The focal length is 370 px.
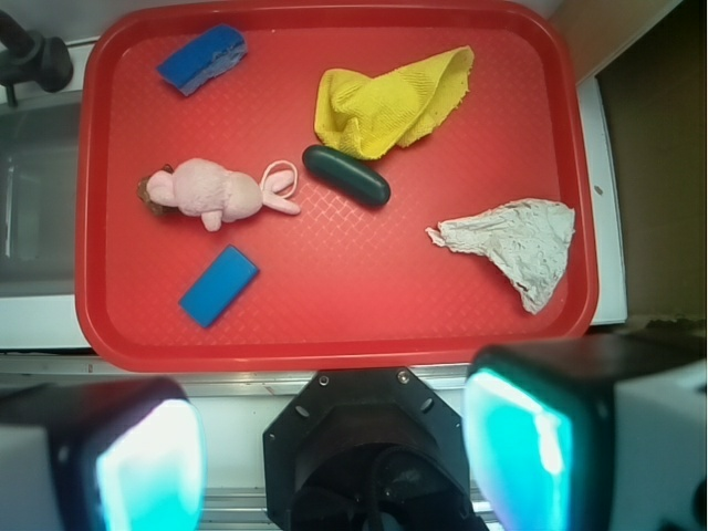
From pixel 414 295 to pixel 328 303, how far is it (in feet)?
0.22

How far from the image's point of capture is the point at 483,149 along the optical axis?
298 mm

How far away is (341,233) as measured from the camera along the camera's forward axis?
29.1cm

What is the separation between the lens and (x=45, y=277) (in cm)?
28.9

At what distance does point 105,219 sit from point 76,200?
0.083 feet

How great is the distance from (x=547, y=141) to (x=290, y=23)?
24.1 centimetres

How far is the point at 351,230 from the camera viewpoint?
0.29 metres

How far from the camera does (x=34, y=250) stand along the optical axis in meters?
0.29

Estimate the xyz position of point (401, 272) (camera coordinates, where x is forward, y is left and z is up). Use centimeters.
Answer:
(28.9, -5.1, -0.1)

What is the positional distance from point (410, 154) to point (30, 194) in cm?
32.7

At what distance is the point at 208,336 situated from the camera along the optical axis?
11.21 inches

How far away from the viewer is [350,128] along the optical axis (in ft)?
0.87

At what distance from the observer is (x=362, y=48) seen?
30.4 cm

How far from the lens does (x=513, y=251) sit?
0.868 feet

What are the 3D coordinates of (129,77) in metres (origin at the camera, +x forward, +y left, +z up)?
(0.301, 0.179, 0.167)

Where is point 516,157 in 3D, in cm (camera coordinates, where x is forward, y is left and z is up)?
(29.9, -15.0, 9.5)

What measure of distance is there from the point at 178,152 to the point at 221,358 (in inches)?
6.73

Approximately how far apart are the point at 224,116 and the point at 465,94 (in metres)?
0.20
